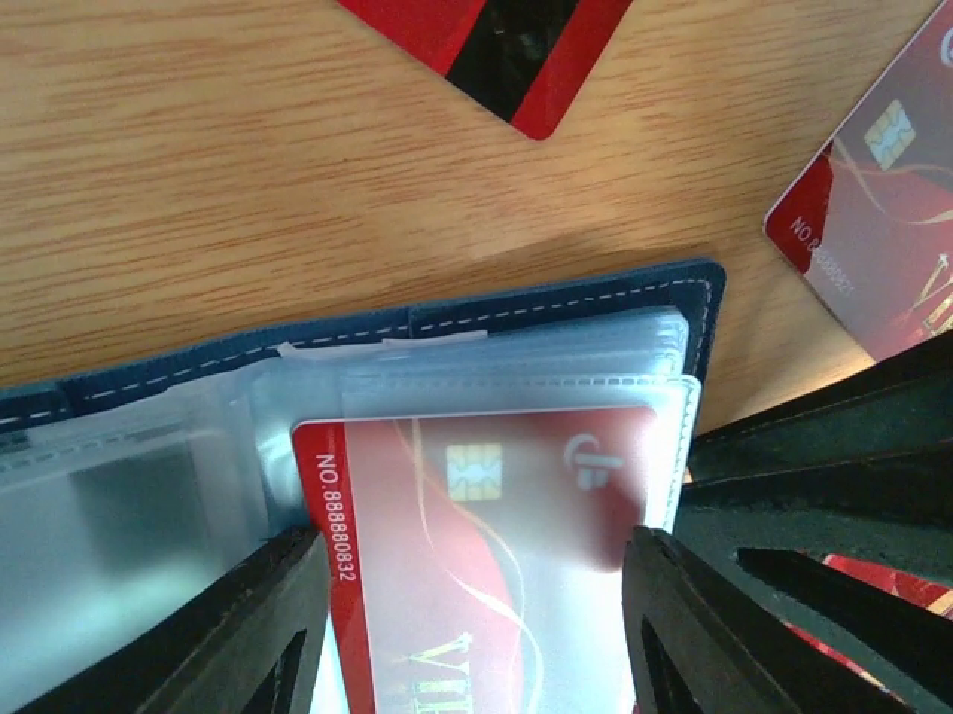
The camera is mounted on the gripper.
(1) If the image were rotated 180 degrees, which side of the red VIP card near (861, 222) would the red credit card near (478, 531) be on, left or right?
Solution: right
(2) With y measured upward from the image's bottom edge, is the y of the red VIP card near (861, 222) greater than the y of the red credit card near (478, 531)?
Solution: yes
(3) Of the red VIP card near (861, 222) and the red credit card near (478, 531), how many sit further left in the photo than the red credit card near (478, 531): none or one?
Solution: none
